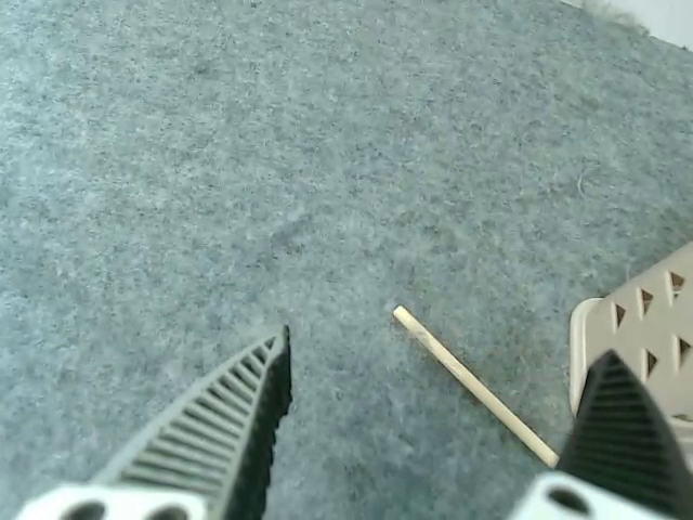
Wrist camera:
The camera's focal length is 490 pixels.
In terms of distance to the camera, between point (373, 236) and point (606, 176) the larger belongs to point (606, 176).
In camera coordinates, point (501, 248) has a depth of 23.5 cm.
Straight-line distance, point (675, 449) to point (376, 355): 12.9 cm.
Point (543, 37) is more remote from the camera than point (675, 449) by 22.3 cm.
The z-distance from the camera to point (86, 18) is 27.0 cm.
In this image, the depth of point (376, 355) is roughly 20.4 cm.
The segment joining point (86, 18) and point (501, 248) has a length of 25.5 cm.
